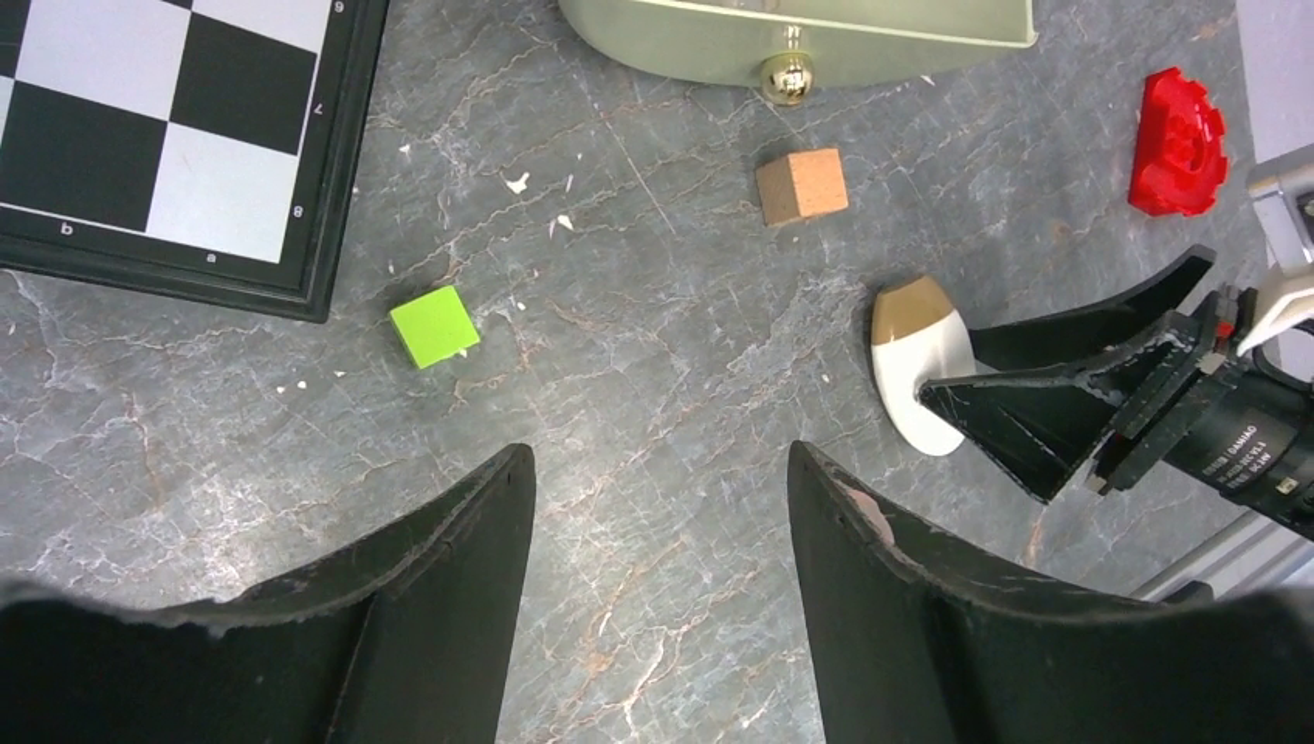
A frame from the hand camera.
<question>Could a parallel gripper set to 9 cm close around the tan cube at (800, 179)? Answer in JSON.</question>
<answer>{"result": true}</answer>
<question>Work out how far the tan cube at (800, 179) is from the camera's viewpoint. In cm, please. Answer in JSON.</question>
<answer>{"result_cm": 31.1}</answer>
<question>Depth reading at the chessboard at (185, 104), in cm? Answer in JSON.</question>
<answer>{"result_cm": 20.4}</answer>
